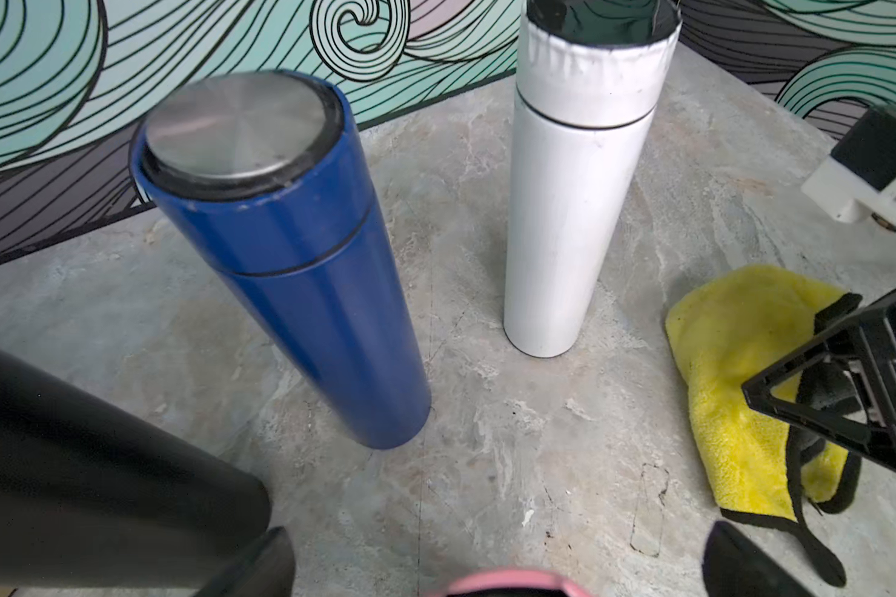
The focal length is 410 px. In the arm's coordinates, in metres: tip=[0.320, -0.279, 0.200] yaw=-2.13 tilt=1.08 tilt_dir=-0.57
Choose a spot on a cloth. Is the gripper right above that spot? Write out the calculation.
Cloth: pixel (743, 319)
Spot straight below the gripper: (497, 581)
Offset right in the image ≈ 0.175 m
Offset up in the image ≈ 0.143 m
Image right, in the arm's axes = (cos(yaw), sin(yaw)) = (cos(-2.13), sin(-2.13)) = (-0.531, -0.848)
Image up, in the arm's axes = (-sin(yaw), cos(yaw)) = (0.848, -0.531)
Move = offset right × image right + offset up × image up = 0.175 × (-0.531, -0.848) + 0.143 × (0.848, -0.531) = (0.028, -0.224) m
Goal = tip + move = (0.320, -0.279) + (0.028, -0.224) = (0.348, -0.503) m
Distance to move = √(0.028² + (-0.224)²) = 0.226 m
Lined up (within 0.02 m)? 0.226 ≥ 0.02, so no
